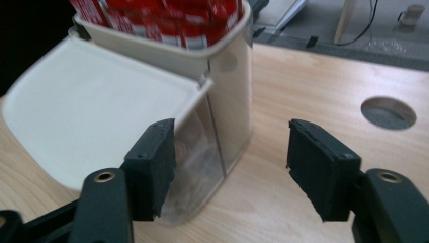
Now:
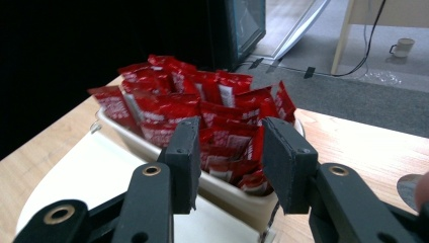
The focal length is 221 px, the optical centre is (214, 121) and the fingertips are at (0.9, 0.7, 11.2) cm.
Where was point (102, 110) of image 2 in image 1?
[78, 14]
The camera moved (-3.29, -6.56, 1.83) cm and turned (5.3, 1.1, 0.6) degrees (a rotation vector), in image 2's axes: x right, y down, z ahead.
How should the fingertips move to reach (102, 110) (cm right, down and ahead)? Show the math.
Match in image 1: (78, 14)
Lens distortion: small
With the camera's turn undone = (78, 14) rotated by (-5.3, -1.1, -0.6) degrees = (77, 39)
Shift in y = 39 - 110 = -71 px
Pixels from centre = 39 - 121 = -82 px
Depth = (focal length * move down - pixels from centre * move ahead) / shift = (221 * (-6.56) - (-82) * 1.83) / (-71) = (-1449.76 - (-150.06)) / (-71) = -1299.7 / (-71) = 18.3 cm
Right of the camera = (x - centre x) * depth / focal length = (102 - 214) * 18.3 / 221 = -9.3 cm
Down from the camera = (y - centre y) * depth / focal length = (110 - 121) * 18.3 / 221 = -0.9 cm
Offset = (right, down, depth) - fingertips = (-9.3, -0.9, 18.3) - (0.9, 0.7, 11.2) = (-10.2, -1.6, 7.1) cm
Would closing now pinch that exact spot? no
